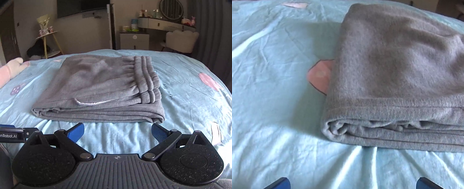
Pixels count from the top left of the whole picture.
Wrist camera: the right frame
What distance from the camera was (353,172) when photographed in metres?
0.189

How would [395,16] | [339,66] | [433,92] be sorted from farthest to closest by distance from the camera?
[395,16] > [339,66] > [433,92]

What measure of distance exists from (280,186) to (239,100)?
17.5 cm

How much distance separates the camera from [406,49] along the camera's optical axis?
27.4 cm

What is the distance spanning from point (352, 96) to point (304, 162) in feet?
0.272

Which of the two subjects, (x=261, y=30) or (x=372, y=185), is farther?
(x=261, y=30)

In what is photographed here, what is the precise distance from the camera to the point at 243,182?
0.166 meters

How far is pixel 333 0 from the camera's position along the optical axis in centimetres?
56.3

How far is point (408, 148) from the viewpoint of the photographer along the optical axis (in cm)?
21.0

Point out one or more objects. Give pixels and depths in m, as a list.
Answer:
- light blue bed sheet (242,118): 0.225 m

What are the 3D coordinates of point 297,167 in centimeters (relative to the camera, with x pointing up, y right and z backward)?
(-6.9, -5.0, -18.6)

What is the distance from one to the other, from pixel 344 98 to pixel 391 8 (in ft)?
0.678

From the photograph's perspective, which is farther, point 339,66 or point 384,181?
point 339,66

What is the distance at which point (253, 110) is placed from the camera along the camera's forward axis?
23.7 centimetres

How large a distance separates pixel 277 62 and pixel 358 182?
0.225 m

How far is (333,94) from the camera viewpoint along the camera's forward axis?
22.0cm

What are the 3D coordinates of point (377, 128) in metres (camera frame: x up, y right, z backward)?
(-0.036, 0.032, -0.215)

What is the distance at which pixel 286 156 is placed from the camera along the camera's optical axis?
0.193m
